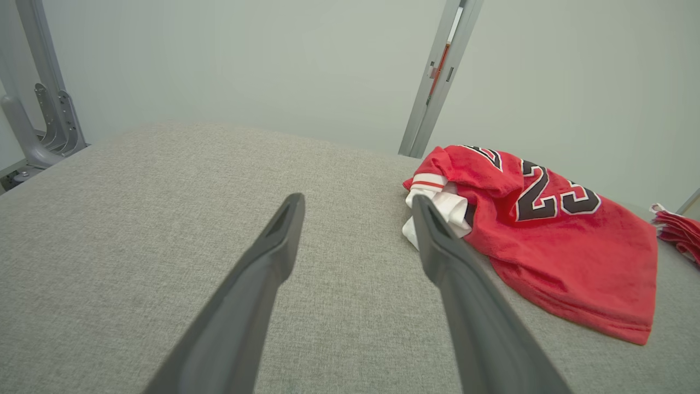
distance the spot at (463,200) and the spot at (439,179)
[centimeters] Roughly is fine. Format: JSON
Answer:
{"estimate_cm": 3}
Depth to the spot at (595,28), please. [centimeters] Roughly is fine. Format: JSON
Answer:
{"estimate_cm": 60}
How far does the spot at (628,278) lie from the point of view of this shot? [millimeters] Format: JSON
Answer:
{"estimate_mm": 246}
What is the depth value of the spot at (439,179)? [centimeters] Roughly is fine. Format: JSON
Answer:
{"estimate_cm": 28}
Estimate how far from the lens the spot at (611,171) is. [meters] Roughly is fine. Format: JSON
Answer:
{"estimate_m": 0.79}
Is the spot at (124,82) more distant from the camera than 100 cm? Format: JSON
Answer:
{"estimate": false}
